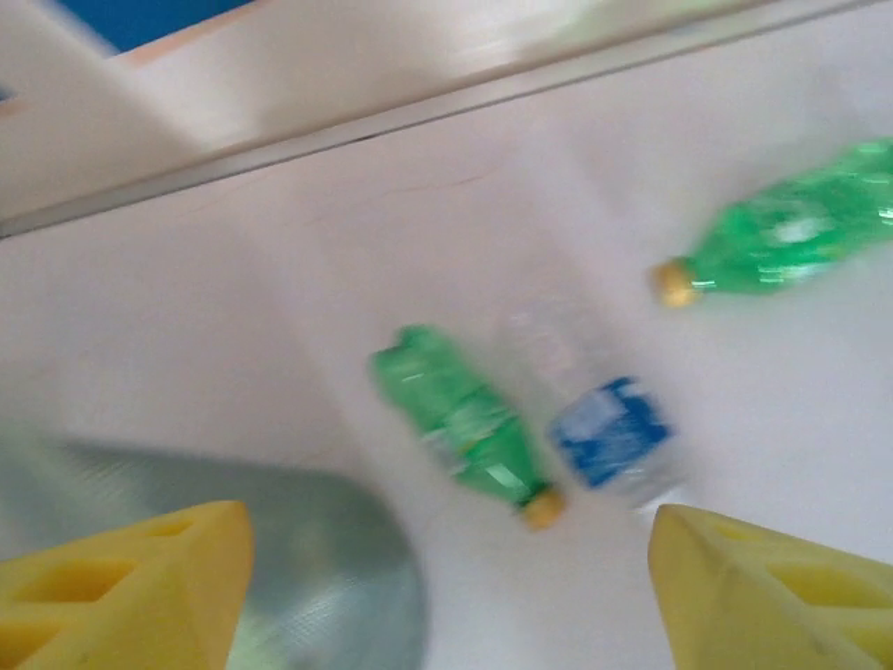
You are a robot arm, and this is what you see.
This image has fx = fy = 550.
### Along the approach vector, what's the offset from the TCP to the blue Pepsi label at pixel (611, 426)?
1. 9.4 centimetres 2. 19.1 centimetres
2

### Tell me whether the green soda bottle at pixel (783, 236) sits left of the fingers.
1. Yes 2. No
2

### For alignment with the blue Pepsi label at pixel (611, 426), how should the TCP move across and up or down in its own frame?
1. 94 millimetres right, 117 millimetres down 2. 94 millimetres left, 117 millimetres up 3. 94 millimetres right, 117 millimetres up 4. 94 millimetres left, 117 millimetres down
1

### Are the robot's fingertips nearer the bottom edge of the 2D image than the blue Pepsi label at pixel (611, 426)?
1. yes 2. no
1

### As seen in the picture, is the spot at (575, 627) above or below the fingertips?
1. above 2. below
2

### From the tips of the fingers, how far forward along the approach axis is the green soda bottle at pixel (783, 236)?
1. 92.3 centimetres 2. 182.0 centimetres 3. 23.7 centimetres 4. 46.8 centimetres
3

